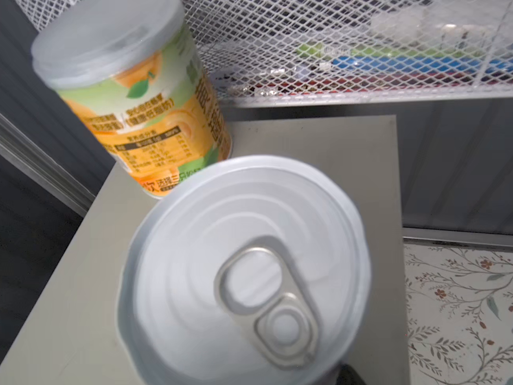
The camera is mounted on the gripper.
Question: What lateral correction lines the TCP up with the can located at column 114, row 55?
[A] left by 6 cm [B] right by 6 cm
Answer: [A] left by 6 cm

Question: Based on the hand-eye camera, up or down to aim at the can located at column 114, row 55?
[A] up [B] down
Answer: [A] up

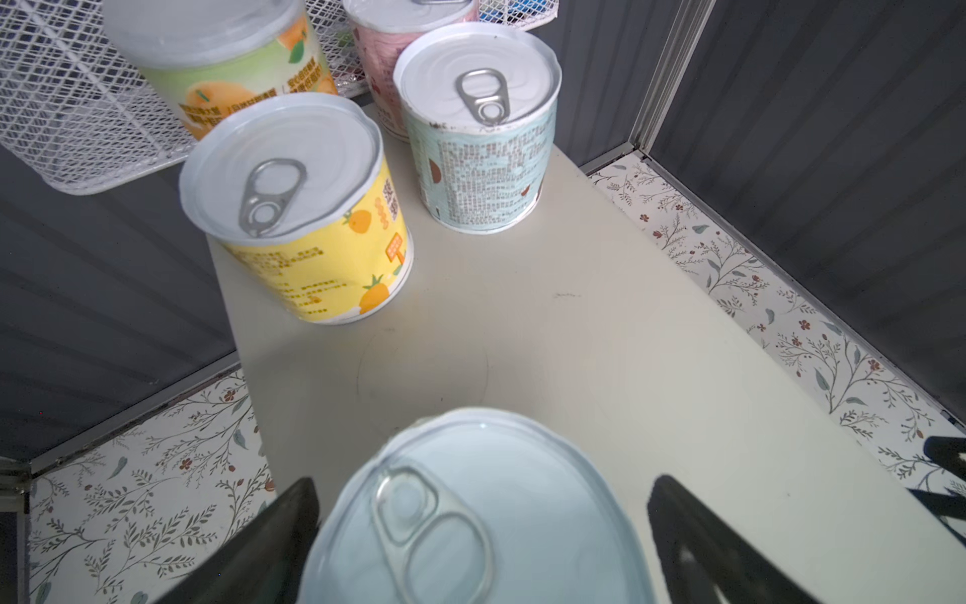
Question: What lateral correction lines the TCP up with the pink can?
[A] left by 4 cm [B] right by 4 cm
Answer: [A] left by 4 cm

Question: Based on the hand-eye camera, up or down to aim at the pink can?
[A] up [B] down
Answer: [A] up

